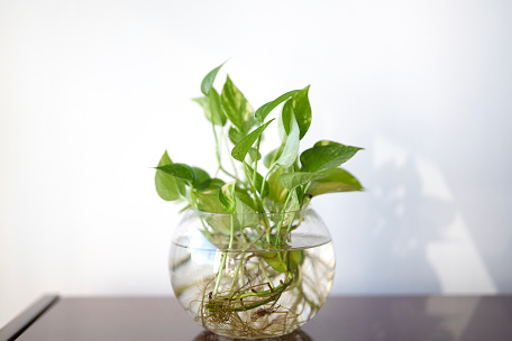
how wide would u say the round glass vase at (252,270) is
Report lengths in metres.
I'd say 0.150 m.
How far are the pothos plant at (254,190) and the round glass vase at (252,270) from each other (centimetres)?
It's about 7.5 cm.
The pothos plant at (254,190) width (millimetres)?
roughly 190 mm
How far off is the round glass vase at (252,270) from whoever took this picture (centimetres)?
About 69.8 cm.
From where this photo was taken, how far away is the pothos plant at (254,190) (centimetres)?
About 71.3 cm.
